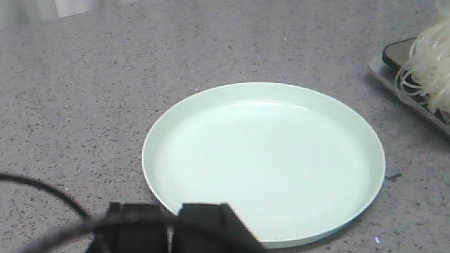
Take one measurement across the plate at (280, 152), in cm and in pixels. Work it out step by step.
True span ≈ 17.9 cm
Edge pixels: (158, 120), (373, 199)
Span in pixels = √((373 - 158)² + (199 - 120)²) = 229 px
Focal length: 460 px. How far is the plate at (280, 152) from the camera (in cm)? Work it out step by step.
Depth = focal length · true span / span in pixels = 460 · 17.9 / 229 = 36.0 cm
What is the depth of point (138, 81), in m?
0.489
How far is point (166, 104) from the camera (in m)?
0.451
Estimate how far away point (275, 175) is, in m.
0.354
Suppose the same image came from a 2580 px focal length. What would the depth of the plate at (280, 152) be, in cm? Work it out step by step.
Depth = focal length · true span / span in pixels = 2580 · 17.9 / 229 = 201.7 cm
